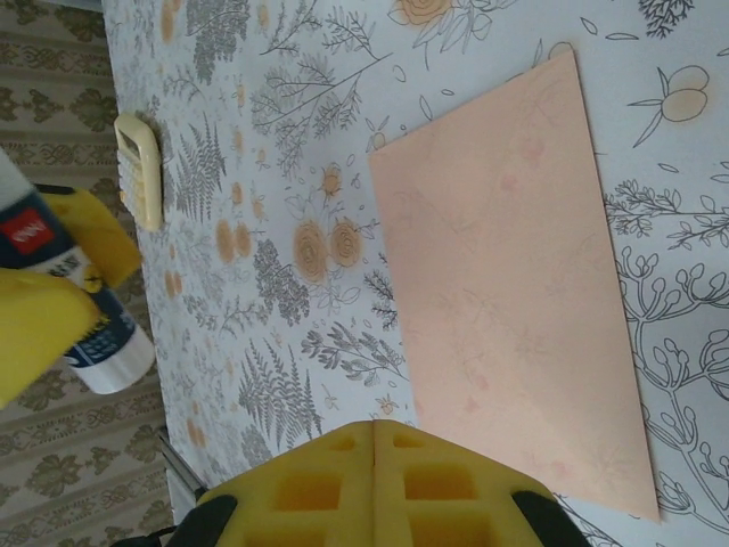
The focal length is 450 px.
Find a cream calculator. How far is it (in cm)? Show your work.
Location: (139, 171)
Opposite edges: (135, 115), (145, 228)
Apparent size = √((145 - 135)² + (228 - 115)²) = 113 px
Actual size ≈ 13.5 cm
Distance = focal length · actual size / apparent size = 450 · 13.5 / 113 = 53.8 cm
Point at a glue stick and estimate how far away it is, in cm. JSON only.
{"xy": [98, 336], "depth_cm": 14.5}
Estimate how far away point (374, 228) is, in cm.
24.3
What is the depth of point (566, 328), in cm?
16.3
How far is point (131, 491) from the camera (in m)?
0.755
